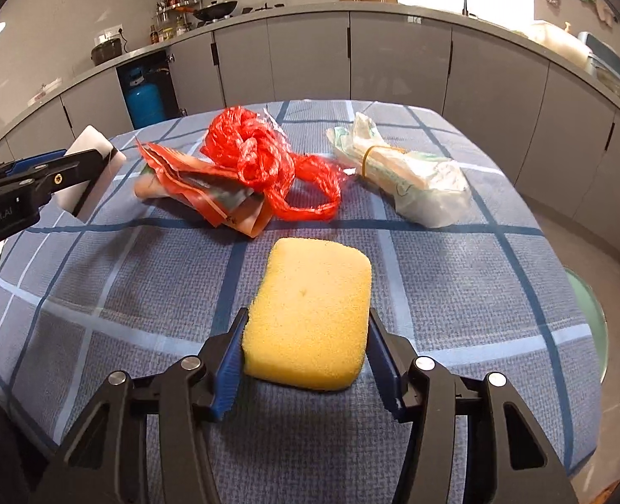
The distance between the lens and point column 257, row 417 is 105 millimetres.
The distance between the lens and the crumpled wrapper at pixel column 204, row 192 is 164 millimetres.
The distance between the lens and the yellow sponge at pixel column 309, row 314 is 105 millimetres.
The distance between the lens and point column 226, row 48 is 1066 millimetres.
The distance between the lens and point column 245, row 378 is 119 millimetres.
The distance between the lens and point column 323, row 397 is 112 millimetres.
